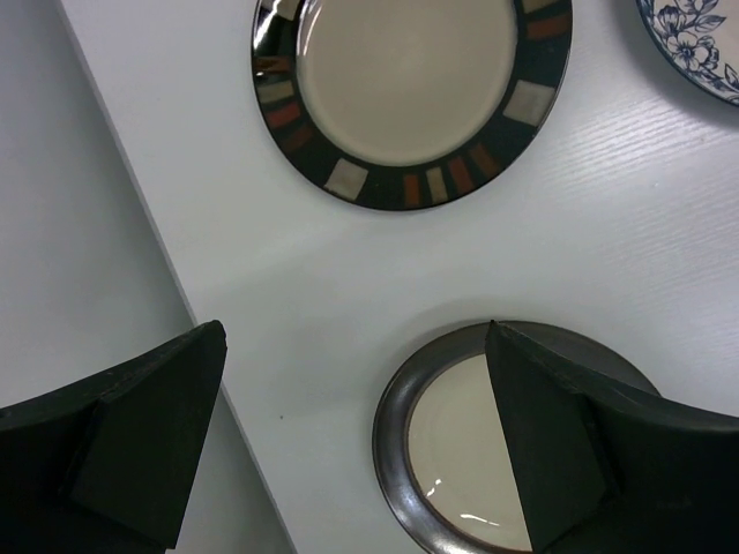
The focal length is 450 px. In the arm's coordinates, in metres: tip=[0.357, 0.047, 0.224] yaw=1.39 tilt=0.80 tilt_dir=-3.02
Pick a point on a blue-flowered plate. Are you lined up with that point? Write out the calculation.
Blue-flowered plate: pixel (694, 31)
Where the gripper would land if lowered vertically: (444, 271)
Gap right in the image ~ 0.153 m
Gap up in the image ~ 0.152 m
Image right, in the arm's axes = (cos(yaw), sin(yaw)) = (cos(1.39), sin(1.39)) = (0.180, 0.984)
Image up, in the arm's axes = (-sin(yaw), cos(yaw)) = (-0.984, 0.180)
Move = gap right * image right + gap up * image up = 0.153 * (0.180, 0.984) + 0.152 * (-0.984, 0.180) = (-0.122, 0.178) m
Target = tip + move = (0.357, 0.047) + (-0.122, 0.178) = (0.235, 0.225) m
Distance to move = sqrt((-0.122)**2 + 0.178**2) = 0.216 m
Lined up (within 0.02 m)? 0.216 >= 0.02, so no
